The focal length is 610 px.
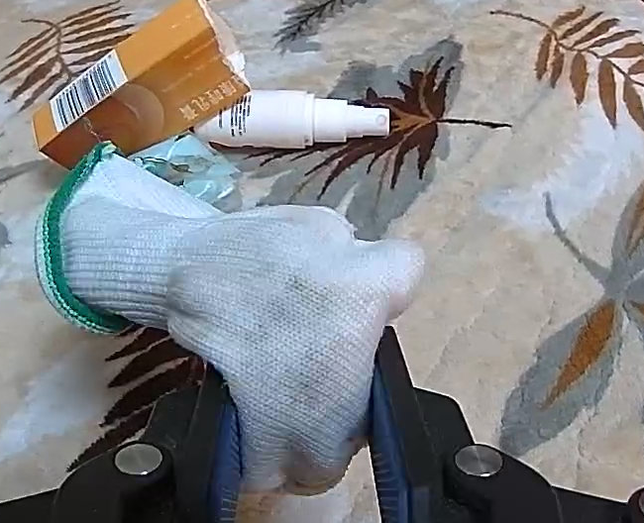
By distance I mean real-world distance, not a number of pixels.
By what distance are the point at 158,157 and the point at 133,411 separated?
12.9 centimetres

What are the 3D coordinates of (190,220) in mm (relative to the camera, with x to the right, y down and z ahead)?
(-29, -9, 133)

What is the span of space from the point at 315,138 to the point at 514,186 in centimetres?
10.2

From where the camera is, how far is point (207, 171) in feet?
0.874

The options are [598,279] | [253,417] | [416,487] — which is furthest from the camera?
[598,279]

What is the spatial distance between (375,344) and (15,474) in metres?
0.153

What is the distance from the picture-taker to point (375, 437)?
9.8 cm

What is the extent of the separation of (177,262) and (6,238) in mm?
196

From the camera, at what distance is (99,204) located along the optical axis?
0.137 meters

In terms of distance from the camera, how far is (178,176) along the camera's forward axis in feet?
0.871

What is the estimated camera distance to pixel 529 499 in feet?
0.236

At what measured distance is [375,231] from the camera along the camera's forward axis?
264 mm

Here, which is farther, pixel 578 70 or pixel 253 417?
pixel 578 70

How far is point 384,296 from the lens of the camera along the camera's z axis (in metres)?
0.114

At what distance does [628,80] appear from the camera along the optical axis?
0.321 metres

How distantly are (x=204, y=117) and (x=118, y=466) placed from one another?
0.237m

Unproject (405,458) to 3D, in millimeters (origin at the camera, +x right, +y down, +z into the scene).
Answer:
(12, 28, 82)

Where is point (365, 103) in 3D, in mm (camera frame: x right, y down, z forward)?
(24, -87, 328)

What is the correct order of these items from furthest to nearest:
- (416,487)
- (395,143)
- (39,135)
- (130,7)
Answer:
1. (130,7)
2. (395,143)
3. (39,135)
4. (416,487)

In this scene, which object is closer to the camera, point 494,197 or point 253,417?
point 253,417

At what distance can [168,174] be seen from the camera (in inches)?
10.57

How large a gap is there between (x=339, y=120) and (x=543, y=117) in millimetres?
111

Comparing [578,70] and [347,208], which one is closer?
[347,208]
